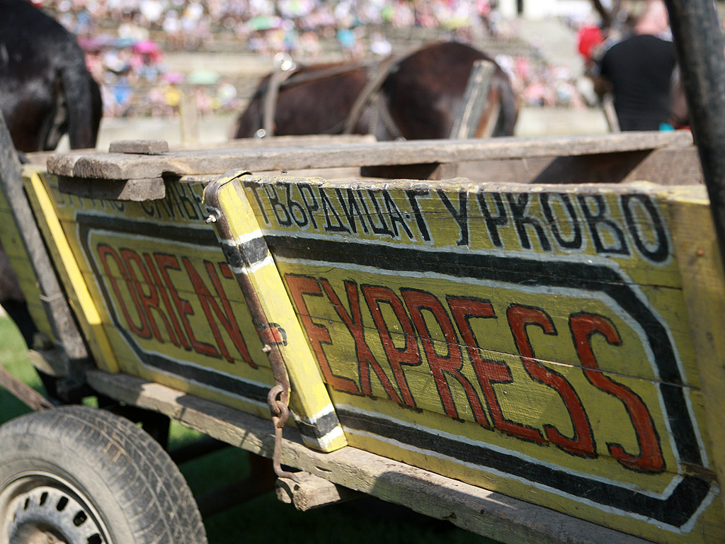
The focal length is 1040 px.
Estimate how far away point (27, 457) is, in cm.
221.6
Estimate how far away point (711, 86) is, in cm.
140.0
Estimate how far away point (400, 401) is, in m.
1.90
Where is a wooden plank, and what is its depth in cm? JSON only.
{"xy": [352, 153], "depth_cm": 226.6}
